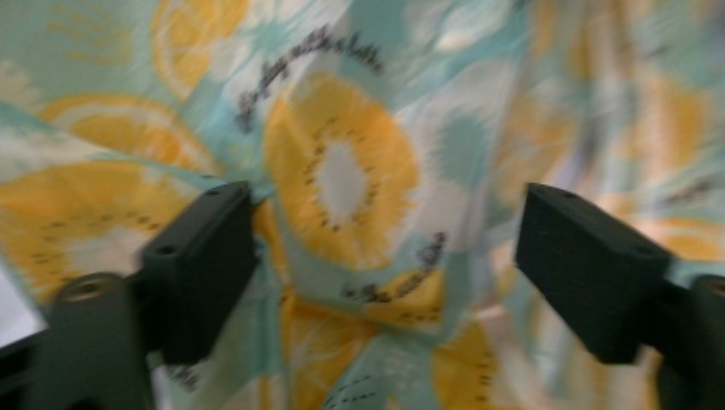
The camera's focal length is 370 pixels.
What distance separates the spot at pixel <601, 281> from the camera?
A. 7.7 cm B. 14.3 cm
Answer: A.
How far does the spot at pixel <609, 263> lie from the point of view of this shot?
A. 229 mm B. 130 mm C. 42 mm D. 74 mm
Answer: D.
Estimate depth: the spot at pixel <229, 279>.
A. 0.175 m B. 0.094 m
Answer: B.
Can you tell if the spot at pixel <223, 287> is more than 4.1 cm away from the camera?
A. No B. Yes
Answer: B.
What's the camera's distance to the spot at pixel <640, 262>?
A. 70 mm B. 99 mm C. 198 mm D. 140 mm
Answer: A.
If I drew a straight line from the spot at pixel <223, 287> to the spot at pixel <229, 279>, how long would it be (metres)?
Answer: 0.004 m
